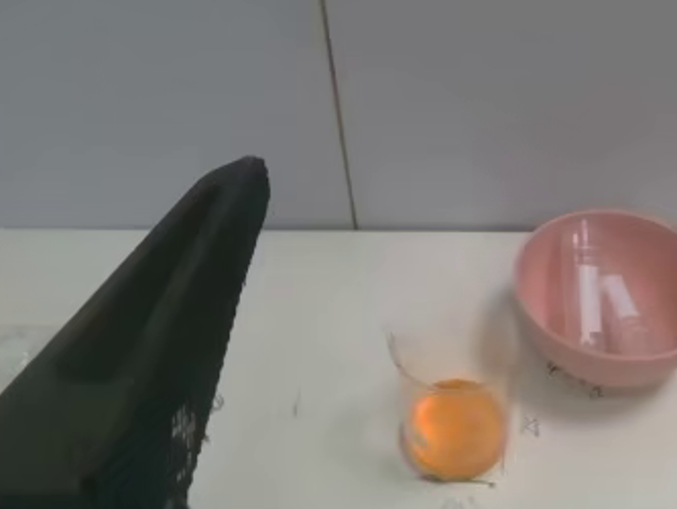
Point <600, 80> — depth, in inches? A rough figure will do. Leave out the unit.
19
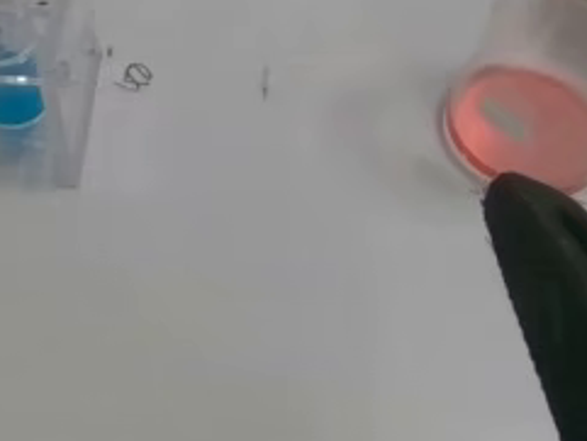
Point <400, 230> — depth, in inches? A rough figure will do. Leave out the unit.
14
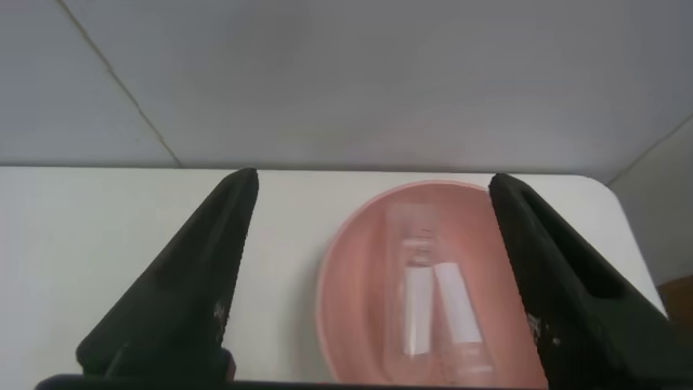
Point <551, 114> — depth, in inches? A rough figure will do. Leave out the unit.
10
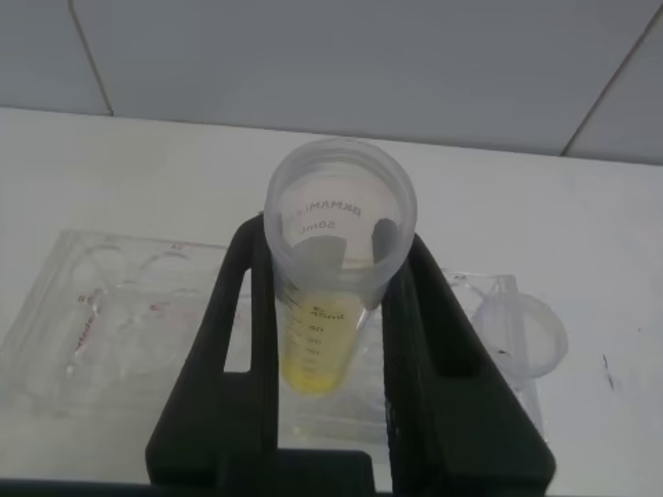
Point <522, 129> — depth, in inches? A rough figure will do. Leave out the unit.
15
